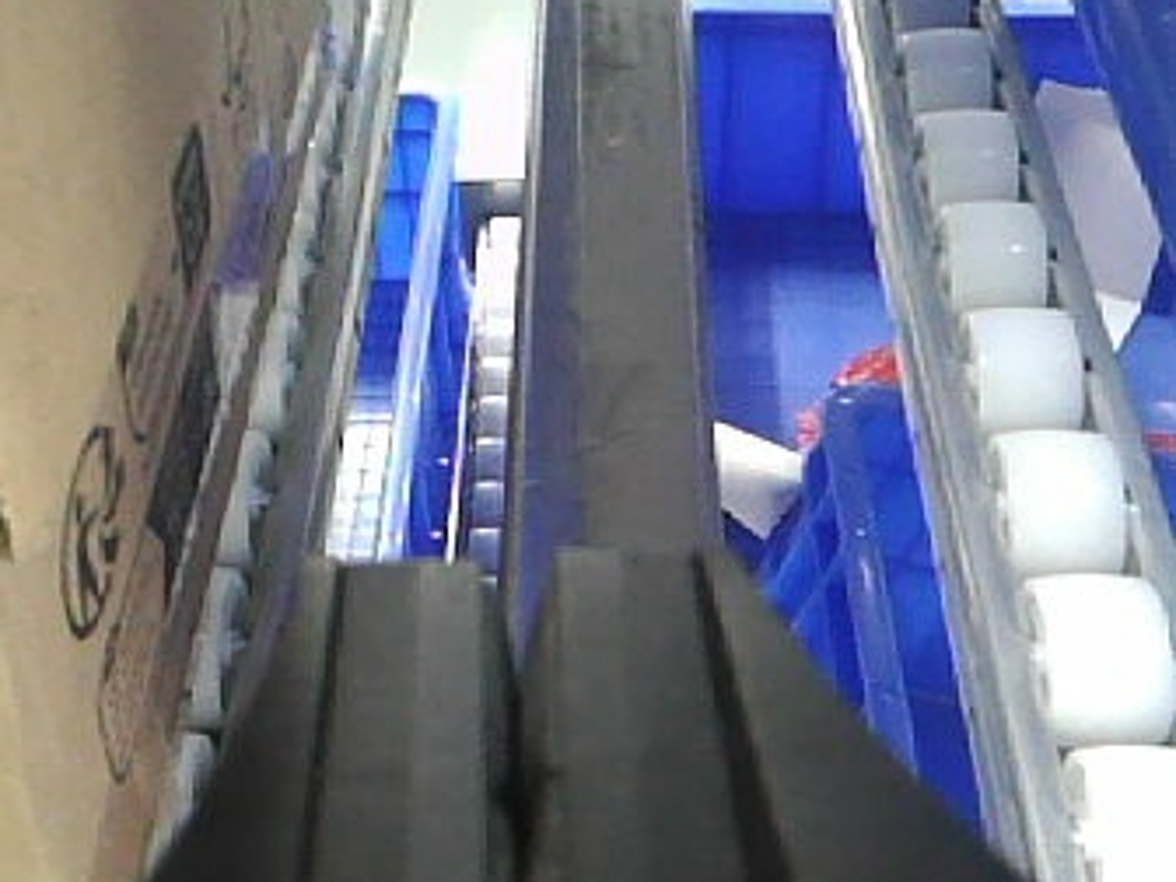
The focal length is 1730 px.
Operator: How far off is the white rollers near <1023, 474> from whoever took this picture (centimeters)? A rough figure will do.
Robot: 34 centimeters.
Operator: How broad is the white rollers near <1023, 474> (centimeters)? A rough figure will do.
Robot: 2 centimeters.
